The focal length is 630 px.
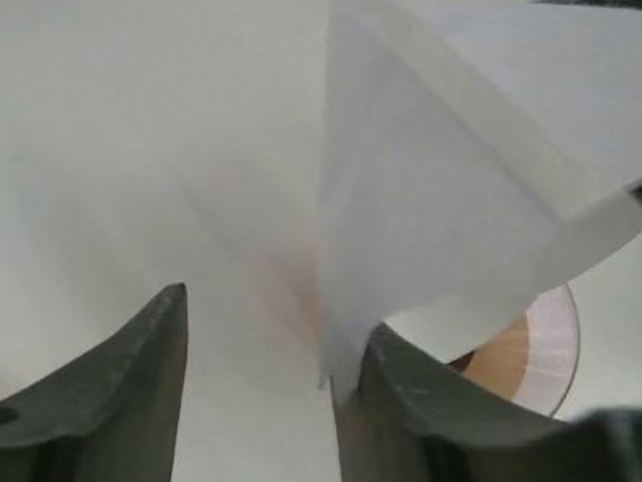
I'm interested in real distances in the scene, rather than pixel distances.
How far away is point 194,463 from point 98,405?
0.44 m

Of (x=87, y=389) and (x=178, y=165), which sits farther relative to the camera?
(x=178, y=165)

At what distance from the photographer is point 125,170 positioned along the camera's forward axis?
522 mm

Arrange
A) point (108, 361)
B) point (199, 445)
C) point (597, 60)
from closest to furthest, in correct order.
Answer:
point (108, 361) → point (597, 60) → point (199, 445)

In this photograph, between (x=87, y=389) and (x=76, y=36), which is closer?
(x=87, y=389)

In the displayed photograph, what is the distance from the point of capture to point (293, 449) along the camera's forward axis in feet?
1.59

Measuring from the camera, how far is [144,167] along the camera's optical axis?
523mm

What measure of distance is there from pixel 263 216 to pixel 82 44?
0.761 ft

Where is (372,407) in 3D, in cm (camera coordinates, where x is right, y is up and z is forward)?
(0.7, -2.4, 9.2)

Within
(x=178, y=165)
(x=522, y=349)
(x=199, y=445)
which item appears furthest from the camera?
(x=178, y=165)

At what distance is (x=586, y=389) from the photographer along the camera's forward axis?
0.51 meters

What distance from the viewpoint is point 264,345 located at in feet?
1.64

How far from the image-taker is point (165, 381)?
109 millimetres

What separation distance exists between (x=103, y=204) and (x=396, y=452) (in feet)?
1.59

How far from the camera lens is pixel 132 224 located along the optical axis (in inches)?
20.21

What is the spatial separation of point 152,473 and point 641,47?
0.382 ft

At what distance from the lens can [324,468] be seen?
0.48 metres

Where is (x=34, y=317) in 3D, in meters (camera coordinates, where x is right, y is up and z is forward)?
(-0.235, -0.063, 0.495)

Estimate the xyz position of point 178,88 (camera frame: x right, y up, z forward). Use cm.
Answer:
(-12.6, 13.4, 53.9)

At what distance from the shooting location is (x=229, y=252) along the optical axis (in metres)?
0.51

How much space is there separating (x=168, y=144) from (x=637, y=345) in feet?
1.36

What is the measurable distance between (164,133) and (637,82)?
0.46 m

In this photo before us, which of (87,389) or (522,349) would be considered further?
(522,349)
